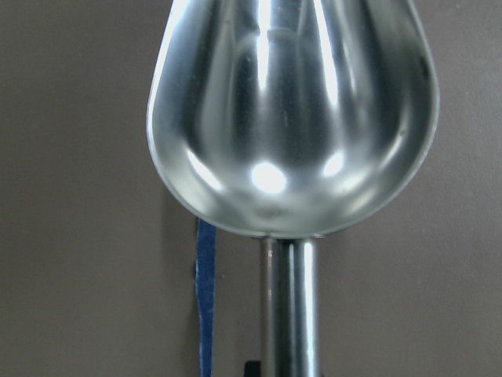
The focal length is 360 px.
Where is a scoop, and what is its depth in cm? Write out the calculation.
Location: (290, 110)
Edges: (168, 188), (402, 188)
Apparent size = 402 - 168 = 234 px
True size ~ 8.7 cm
Distance = focal length * true size / apparent size = 360 * 8.7 / 234 = 13.4 cm
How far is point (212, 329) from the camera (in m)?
0.189
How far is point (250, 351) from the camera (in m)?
0.188
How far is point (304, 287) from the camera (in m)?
0.113
